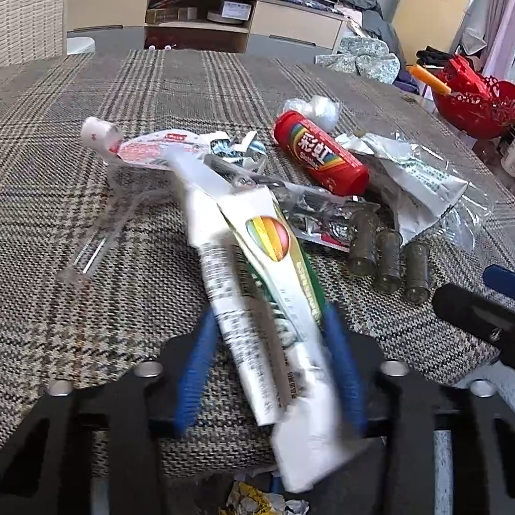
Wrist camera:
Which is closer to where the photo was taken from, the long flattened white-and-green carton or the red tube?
The long flattened white-and-green carton.
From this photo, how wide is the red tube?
32 millimeters.
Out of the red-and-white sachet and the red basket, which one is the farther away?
The red basket.
